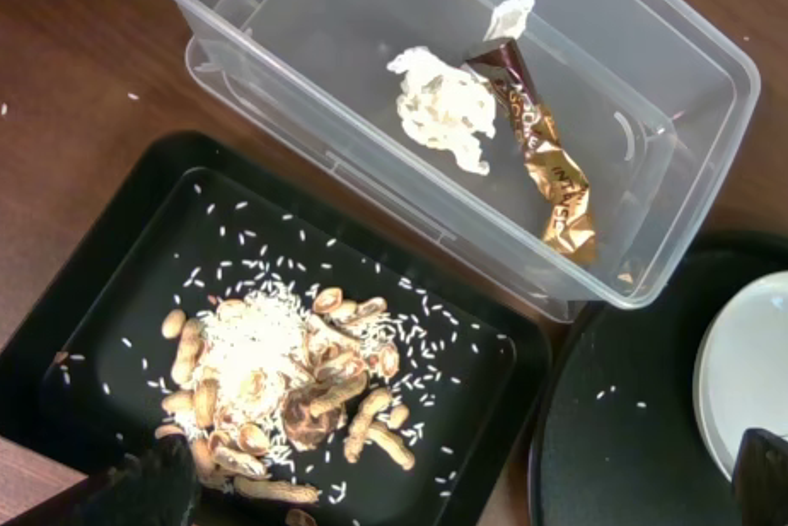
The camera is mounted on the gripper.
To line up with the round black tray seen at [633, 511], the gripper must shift right.
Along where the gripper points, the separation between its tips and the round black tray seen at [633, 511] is 8.1 inches.
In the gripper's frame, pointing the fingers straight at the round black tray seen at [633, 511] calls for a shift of 4.6 inches to the right and 10.2 inches down.
